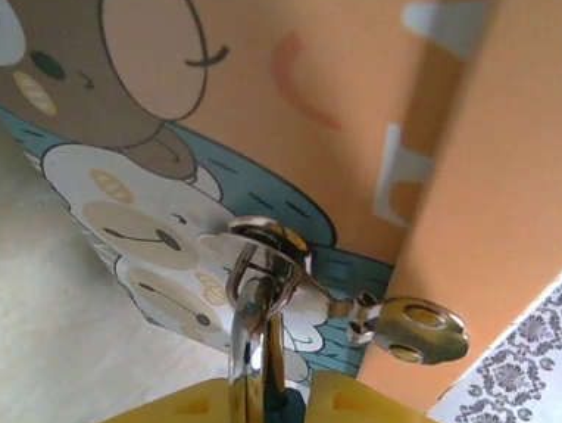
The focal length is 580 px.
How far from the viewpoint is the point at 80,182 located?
86mm

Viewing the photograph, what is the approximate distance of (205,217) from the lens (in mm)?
79

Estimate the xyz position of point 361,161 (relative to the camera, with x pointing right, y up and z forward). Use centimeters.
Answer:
(0.7, 0.5, 5.5)

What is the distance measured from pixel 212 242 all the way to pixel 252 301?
0.049 feet

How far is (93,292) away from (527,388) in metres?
0.612

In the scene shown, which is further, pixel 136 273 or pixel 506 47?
pixel 136 273

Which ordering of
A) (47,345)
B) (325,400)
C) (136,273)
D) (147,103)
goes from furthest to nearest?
(47,345), (136,273), (325,400), (147,103)

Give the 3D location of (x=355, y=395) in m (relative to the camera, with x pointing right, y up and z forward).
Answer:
(0.011, -0.027, 0.085)

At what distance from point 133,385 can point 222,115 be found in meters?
0.165

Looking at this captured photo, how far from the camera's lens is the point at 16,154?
0.337ft

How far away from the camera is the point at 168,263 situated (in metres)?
0.102

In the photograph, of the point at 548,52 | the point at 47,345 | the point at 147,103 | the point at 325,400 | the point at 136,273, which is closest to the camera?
the point at 548,52

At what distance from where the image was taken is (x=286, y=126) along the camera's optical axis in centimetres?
5.5

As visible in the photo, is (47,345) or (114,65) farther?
(47,345)

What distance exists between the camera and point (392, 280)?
2.74 inches

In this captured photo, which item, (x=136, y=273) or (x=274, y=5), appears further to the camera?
(x=136, y=273)

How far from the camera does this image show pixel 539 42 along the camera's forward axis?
37 millimetres

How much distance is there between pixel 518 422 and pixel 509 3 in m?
0.697

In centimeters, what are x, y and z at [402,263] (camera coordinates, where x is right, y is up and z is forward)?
(1.3, -0.6, 6.4)

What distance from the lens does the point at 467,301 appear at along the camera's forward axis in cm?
6.6

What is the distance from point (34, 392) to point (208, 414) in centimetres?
8.4

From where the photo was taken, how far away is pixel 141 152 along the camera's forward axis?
7.0cm
